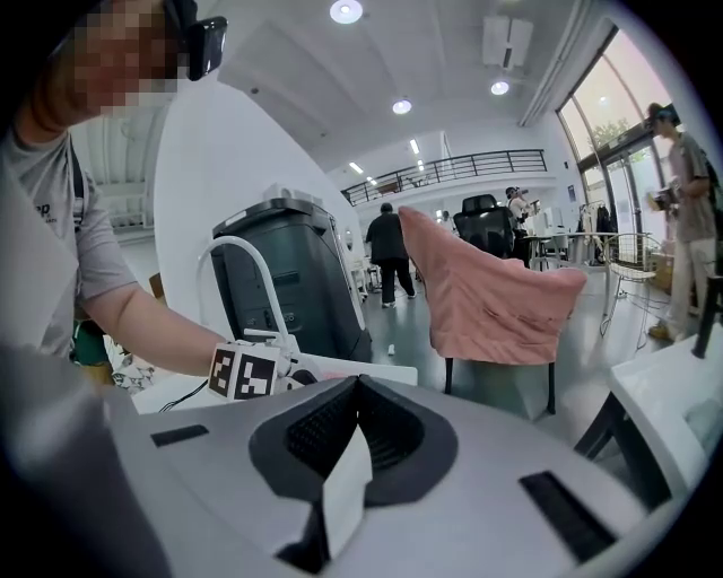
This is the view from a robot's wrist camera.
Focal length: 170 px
> the depth at the pink cloth @ (x=485, y=295), in cm?
Approx. 49.5 cm.
> I want to know how far the dark bin @ (x=287, y=282) is from the camera. (in cm)
Approx. 66.3 cm.
> camera to the point at (x=510, y=216) distance pls
(in cm)
Approx. 116.8 cm.
> Report the depth value at the point at (x=424, y=140). (in cm)
Approx. 464.4 cm.
> How far is the pink cloth @ (x=485, y=295) located from the dark bin @ (x=287, y=282), in cm?
Approx. 73.3 cm.
> Which is farther away in this picture, the point at (x=246, y=210) or the point at (x=289, y=362)?
The point at (x=246, y=210).
